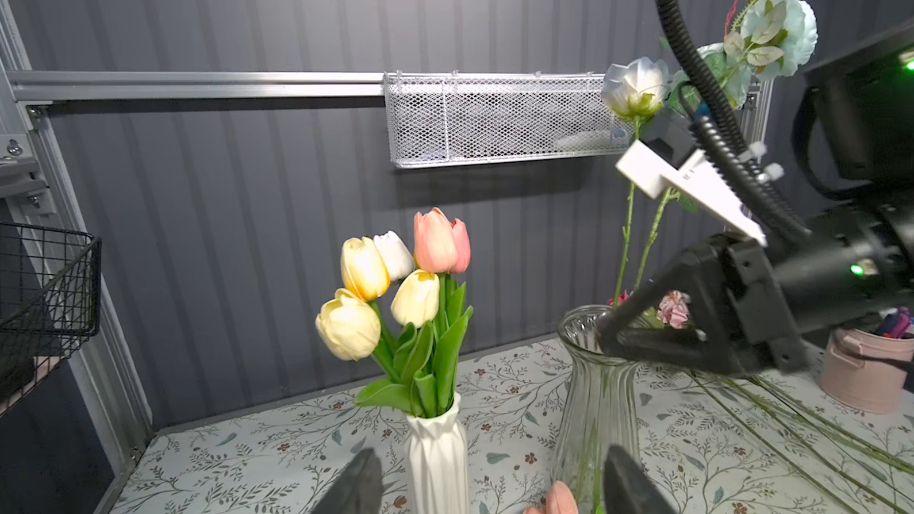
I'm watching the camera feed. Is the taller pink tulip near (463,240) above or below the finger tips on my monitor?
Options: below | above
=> above
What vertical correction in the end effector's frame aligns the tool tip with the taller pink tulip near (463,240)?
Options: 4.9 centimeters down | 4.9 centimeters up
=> 4.9 centimeters down
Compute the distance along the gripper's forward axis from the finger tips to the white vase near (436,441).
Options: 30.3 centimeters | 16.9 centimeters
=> 16.9 centimeters
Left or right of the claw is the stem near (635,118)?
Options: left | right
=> right
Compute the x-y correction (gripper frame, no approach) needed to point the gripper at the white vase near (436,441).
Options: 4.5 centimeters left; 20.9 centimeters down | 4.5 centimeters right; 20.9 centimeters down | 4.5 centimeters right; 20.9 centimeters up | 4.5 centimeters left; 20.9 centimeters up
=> 4.5 centimeters left; 20.9 centimeters down
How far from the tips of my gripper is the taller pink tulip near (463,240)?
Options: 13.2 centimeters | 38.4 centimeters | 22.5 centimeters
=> 22.5 centimeters
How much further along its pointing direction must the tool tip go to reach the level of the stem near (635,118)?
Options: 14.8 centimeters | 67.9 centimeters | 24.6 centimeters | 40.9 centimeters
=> 40.9 centimeters
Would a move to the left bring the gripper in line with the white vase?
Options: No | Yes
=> Yes
